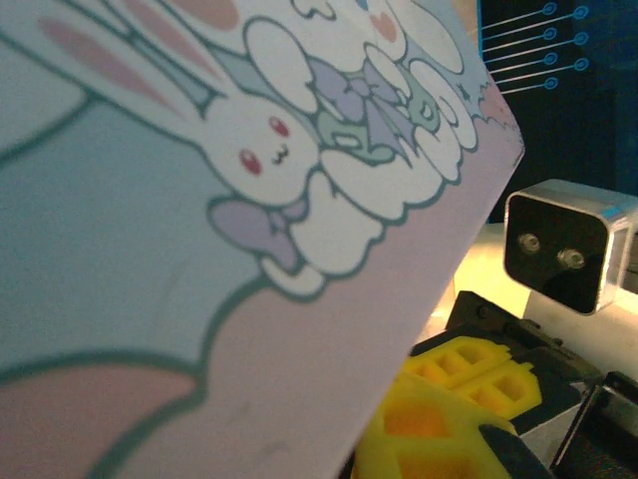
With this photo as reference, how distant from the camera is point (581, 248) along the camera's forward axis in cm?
13.8

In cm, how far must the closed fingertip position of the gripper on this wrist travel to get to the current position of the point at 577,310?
11.0

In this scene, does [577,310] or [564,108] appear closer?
[577,310]

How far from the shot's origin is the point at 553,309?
6.42 inches

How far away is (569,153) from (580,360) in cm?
54.8

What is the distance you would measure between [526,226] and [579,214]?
0.02m

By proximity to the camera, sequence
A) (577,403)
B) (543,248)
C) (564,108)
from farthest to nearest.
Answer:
(564,108)
(543,248)
(577,403)

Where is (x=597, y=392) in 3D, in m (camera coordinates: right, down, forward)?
(0.102, 0.056, 0.140)

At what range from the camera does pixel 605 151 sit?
559 mm

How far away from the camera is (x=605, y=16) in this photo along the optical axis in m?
0.54

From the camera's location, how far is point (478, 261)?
1.423 ft

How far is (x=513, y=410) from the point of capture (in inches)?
4.96

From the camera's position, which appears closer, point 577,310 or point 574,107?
point 577,310

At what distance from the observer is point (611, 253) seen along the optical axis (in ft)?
0.43

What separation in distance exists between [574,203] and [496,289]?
31.3cm

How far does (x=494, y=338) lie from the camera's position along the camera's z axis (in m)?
0.16

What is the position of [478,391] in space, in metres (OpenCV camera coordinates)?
(0.056, 0.053, 0.134)

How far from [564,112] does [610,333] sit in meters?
0.56

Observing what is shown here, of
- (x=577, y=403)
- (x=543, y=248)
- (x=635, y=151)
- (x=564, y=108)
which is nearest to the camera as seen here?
(x=577, y=403)

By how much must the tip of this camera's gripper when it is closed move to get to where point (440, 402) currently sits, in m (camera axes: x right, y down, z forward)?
(0.020, -0.005, -0.024)

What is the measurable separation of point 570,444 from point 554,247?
7.4 centimetres

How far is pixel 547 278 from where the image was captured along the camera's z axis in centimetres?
15.3

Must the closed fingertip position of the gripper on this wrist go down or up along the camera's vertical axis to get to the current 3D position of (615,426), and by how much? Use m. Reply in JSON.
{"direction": "down", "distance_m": 0.035}

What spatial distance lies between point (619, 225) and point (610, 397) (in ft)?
0.22

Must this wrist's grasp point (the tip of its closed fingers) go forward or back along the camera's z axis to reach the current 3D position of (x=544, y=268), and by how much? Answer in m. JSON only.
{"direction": "forward", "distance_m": 0.061}

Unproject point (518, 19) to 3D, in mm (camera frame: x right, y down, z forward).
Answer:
(314, -344, 602)

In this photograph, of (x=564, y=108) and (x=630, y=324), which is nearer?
(x=630, y=324)
